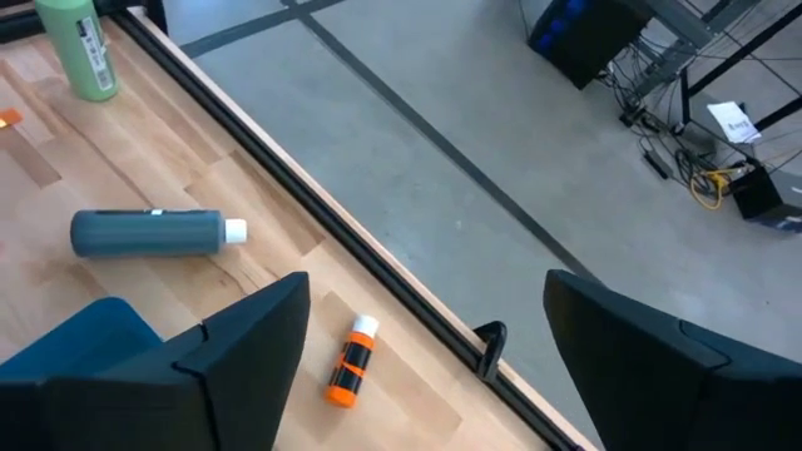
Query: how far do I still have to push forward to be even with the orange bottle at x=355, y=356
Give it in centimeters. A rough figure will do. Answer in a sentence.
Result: Along where the gripper points, the separation between its tips and the orange bottle at x=355, y=356 is 27 cm.
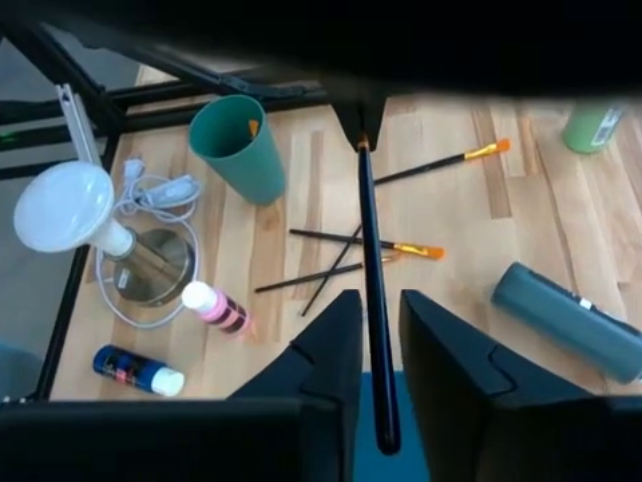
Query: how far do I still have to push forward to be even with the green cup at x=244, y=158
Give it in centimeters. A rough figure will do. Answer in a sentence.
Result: Along where the gripper points, the separation between its tips and the green cup at x=244, y=158 is 37 cm.
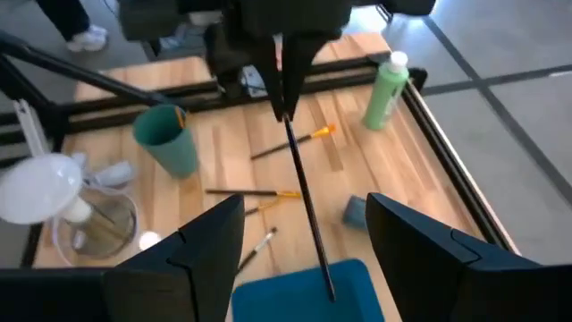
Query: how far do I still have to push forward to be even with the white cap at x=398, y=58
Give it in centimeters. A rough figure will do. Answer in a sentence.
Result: Along where the gripper points, the separation between its tips and the white cap at x=398, y=58 is 40 cm.
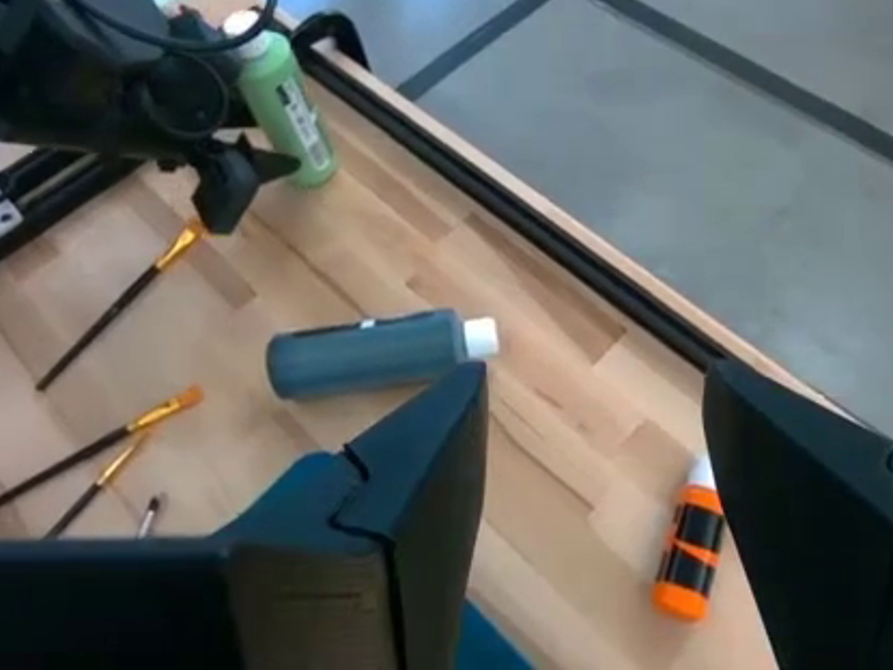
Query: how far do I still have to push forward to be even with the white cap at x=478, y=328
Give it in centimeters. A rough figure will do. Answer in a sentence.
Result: Along where the gripper points, the separation between its tips and the white cap at x=478, y=328 is 37 cm.
